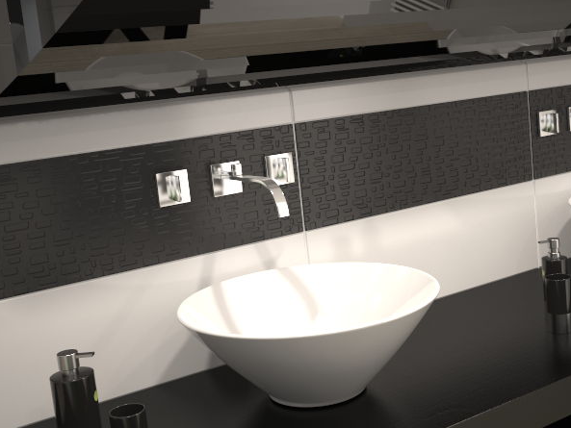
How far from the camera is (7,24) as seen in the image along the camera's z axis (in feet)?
5.08

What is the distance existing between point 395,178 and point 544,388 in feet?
2.56

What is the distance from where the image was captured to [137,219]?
1942 mm

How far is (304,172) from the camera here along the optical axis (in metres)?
2.17

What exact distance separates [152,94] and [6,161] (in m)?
0.33

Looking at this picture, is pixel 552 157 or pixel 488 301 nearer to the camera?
pixel 488 301

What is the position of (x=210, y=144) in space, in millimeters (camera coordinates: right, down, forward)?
(-177, -164, 2023)

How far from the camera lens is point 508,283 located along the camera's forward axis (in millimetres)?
2528

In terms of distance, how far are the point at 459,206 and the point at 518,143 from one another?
0.30 metres

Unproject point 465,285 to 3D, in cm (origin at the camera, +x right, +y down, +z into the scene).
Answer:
(53, 21, 250)

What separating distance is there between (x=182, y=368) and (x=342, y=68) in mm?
802

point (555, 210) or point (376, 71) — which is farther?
point (555, 210)

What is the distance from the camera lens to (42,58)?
1571 millimetres

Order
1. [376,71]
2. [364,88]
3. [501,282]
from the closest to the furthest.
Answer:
[376,71]
[364,88]
[501,282]

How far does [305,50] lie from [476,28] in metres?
0.52

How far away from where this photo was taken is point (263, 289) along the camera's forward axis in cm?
205

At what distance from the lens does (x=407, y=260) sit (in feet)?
7.80

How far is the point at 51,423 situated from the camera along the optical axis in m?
1.85

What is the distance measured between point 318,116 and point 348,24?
0.33 m

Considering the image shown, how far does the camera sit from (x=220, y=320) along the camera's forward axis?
75.7 inches

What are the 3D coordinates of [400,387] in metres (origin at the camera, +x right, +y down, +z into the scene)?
(0.25, 0.37, 1.82)

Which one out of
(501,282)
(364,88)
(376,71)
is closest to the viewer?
(376,71)

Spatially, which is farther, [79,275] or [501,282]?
[501,282]
